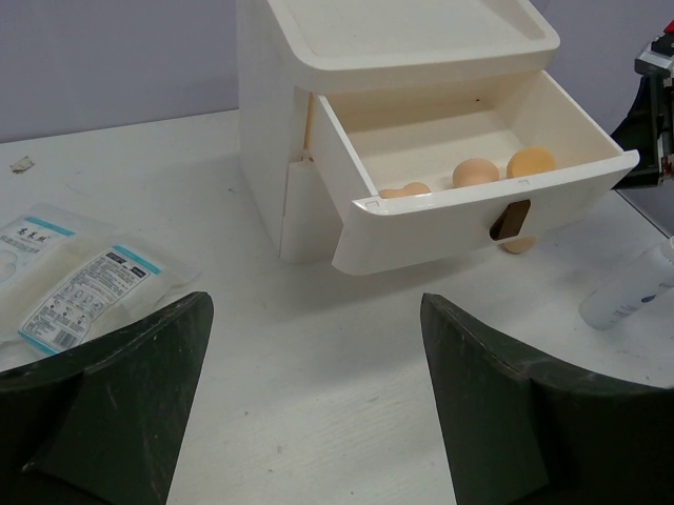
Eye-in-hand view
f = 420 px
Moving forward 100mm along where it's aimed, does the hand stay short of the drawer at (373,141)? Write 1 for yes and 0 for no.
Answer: 1
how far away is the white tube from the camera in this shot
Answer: 430mm
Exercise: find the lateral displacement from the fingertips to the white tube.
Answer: 339mm to the right
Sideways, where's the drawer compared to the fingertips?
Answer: 46mm to the right
